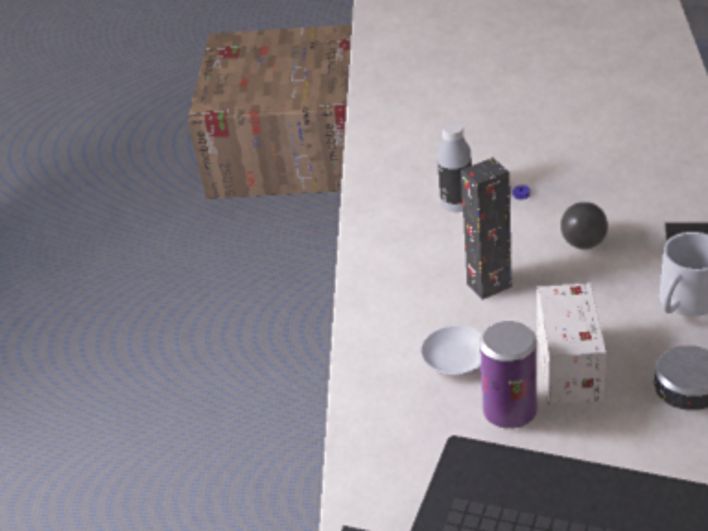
Find the depth of the spot at [452, 413].
Approx. 4.6 feet

Distance from camera: which is greater, the mug at [692, 284] or the spot at [673, 161]?
The spot at [673, 161]

At what distance from the camera does the spot at [561, 231] appear?
Approx. 5.3 feet

Calculate the distance from the box at [487, 227] to the mug at [692, 284].
Approx. 0.9 feet

